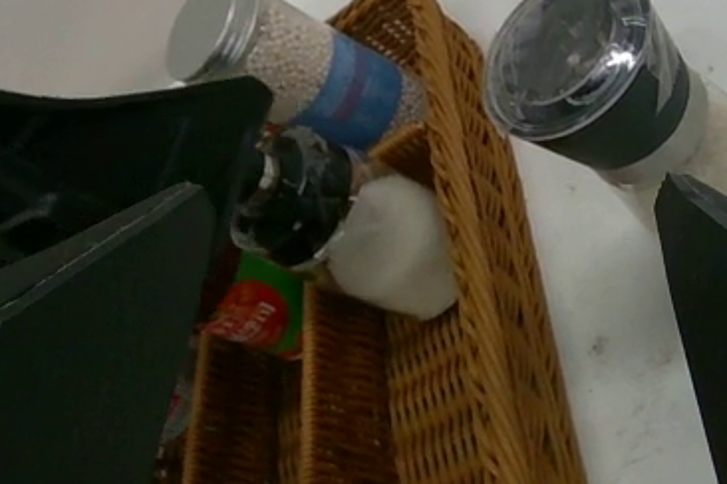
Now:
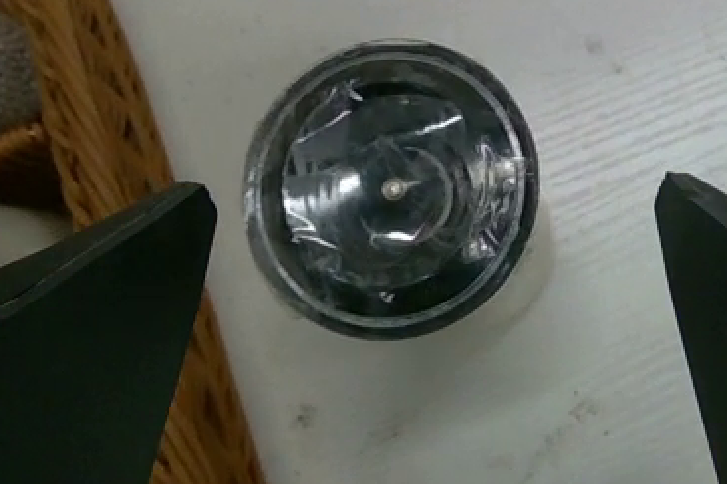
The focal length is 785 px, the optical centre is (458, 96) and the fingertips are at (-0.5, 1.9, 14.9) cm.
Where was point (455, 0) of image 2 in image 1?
out of view
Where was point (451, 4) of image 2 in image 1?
[723, 21]
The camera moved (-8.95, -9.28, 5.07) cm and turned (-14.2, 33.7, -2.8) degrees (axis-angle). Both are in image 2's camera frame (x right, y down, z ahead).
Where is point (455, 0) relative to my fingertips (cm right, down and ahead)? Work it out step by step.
In image 1: out of view, so can't triangulate
Depth: about 31.3 cm
Right of the camera = (x - centre x) * depth / focal length = (455 - 458) * 31.3 / 785 = -0.1 cm
Down from the camera = (y - centre y) * depth / focal length = (0 - 96) * 31.3 / 785 = -3.8 cm
Offset = (right, down, depth) - fingertips = (-0.1, -3.8, 31.3) - (-0.5, 1.9, 14.9) = (0.4, -5.7, 16.4) cm
Between the fingers? no
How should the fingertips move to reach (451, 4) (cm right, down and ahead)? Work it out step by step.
In image 1: (723, 21)
Lens distortion: small
Corrected for the turn = (723, 21) rotated by (14.2, -33.7, 2.8) degrees = (255, -184)
Disparity in x = 255 - 451 = -196 px
Pixels from centre = 255 - 458 = -203 px
Depth = (focal length * move right - pixels from centre * move ahead) / disparity = (785 * (-8.95) - (-203) * 5.07) / (-196) = (-7025.75 - (-1029.21)) / (-196) = -5996.54 / (-196) = 30.6 cm
Right of the camera = (x - centre x) * depth / focal length = (451 - 458) * 30.6 / 785 = -0.3 cm
Down from the camera = (y - centre y) * depth / focal length = (4 - 96) * 30.6 / 785 = -3.6 cm
Offset = (right, down, depth) - fingertips = (-0.3, -3.6, 30.6) - (-0.5, 1.9, 14.9) = (0.2, -5.5, 15.7) cm
Between the fingers? no
